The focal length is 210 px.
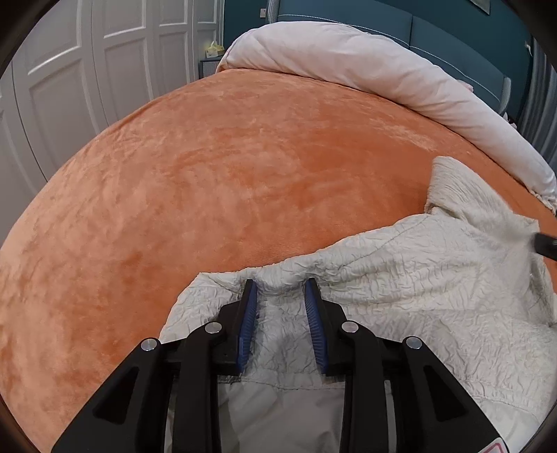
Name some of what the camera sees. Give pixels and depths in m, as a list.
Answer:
- orange bedspread (226,167): 0.203 m
- rolled white duvet (366,73): 0.469 m
- cream crinkled garment (400,279): 0.111 m

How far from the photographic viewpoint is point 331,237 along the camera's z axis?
0.529ft

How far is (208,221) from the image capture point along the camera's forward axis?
0.524 ft

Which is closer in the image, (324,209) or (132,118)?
(324,209)

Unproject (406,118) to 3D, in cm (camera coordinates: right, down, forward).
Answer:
(31.4, -28.4, 41.1)

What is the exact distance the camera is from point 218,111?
30.0 centimetres

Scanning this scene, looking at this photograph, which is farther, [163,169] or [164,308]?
[163,169]

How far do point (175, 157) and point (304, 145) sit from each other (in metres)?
0.152

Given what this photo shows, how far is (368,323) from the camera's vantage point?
0.102 m

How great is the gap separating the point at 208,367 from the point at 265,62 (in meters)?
0.756

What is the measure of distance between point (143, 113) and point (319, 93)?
38.4 cm

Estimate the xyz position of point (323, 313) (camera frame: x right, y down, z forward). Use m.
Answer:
(0.019, 0.035, 0.087)

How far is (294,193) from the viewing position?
0.618 ft

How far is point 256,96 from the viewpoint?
36.3cm

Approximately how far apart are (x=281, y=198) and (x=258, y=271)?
8.3 cm

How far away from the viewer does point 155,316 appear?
4.20 inches

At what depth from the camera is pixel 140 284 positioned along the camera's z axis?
118mm

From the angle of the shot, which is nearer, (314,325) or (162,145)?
(314,325)
